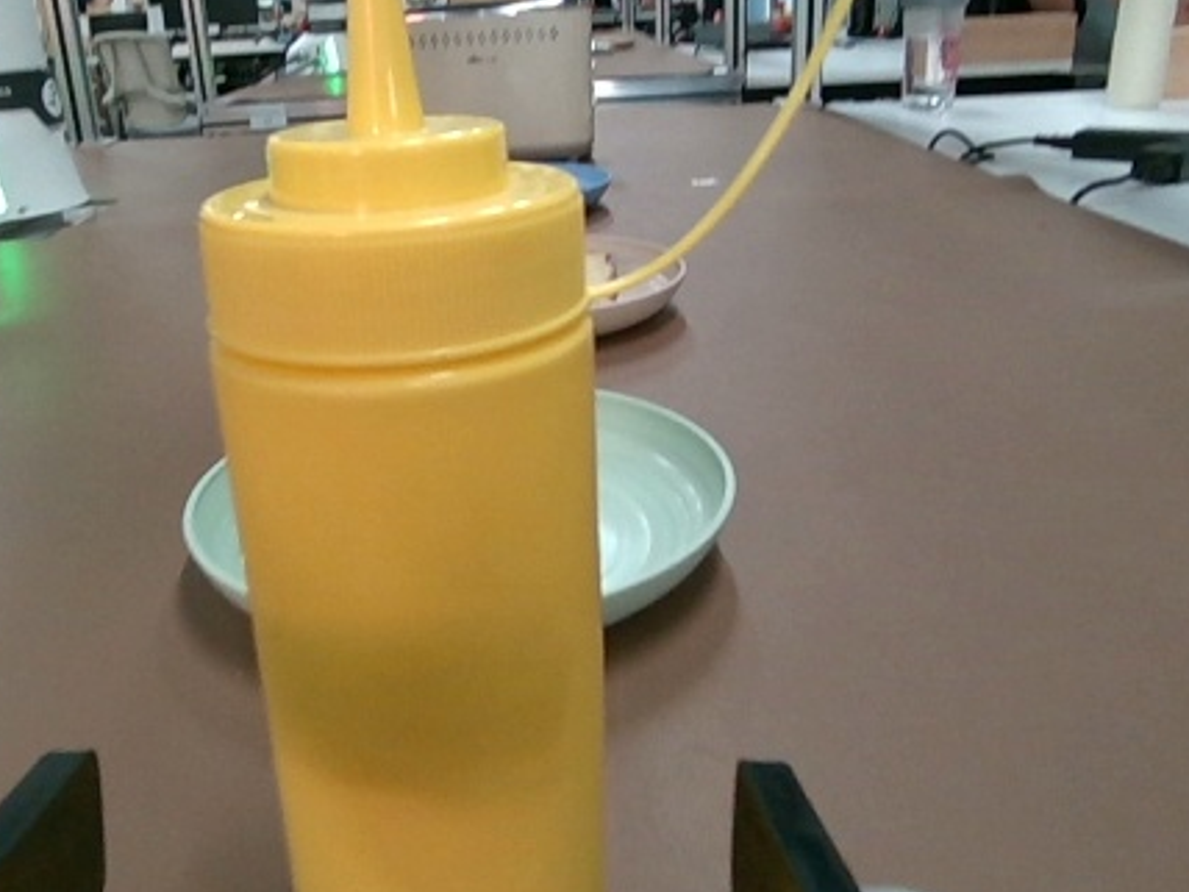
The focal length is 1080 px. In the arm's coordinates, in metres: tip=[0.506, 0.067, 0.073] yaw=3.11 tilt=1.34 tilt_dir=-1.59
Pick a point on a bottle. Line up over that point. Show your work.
Bottle: pixel (395, 276)
Where the gripper would land: (427, 782)
Gap right in the picture ≈ 0.002 m
Gap up in the picture ≈ 0.004 m
Picture right, in the arm's axes = (cos(yaw), sin(yaw)) = (cos(3.11), sin(3.11)) = (-1.000, 0.032)
Picture up, in the arm's axes = (-sin(yaw), cos(yaw)) = (-0.032, -1.000)
Move = gap right * picture right + gap up * picture up = 0.002 * (-1.000, 0.032) + 0.004 * (-0.032, -1.000) = (-0.002, -0.004) m
New position = tip + move = (0.506, 0.067) + (-0.002, -0.004) = (0.504, 0.063) m
Distance to move = sqrt((-0.002)^2 + (-0.004)^2) = 0.004 m
Already lined up (within 0.02 m)? 0.004 < 0.02, so yes
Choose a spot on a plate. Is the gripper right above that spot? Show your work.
Plate: pixel (668, 484)
Where the gripper would land: (427, 782)
Gap right in the picture ≈ 0.073 m
Gap up in the picture ≈ 0.237 m
Picture right, in the arm's axes = (cos(yaw), sin(yaw)) = (cos(3.11), sin(3.11)) = (-1.000, 0.032)
Picture up, in the arm's axes = (-sin(yaw), cos(yaw)) = (-0.032, -1.000)
Move = gap right * picture right + gap up * picture up = 0.073 * (-1.000, 0.032) + 0.237 * (-0.032, -1.000) = (-0.081, -0.235) m
New position = tip + move = (0.506, 0.067) + (-0.081, -0.235) = (0.425, -0.168) m
Distance to move = sqrt((-0.081)^2 + (-0.235)^2) = 0.249 m
Lined up (within 0.02 m)? 0.249 >= 0.02, so no
